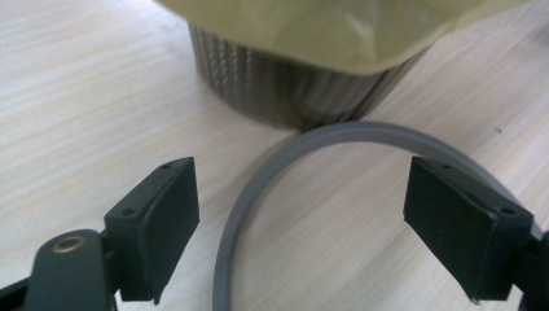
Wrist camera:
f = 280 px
**Work out how much farther the point at <459, 33> lies from the camera than the point at <453, 254> does.**
Around 21.9 cm

**please estimate depth for the point at <417, 36>**
Around 10.9 cm

**From this vantage point, how far off is the point at <3, 220>?**
Around 15.2 cm

**Is the point at <244, 118> at less than 40 cm from the camera? Write 1 for yes and 0 for no.**
1

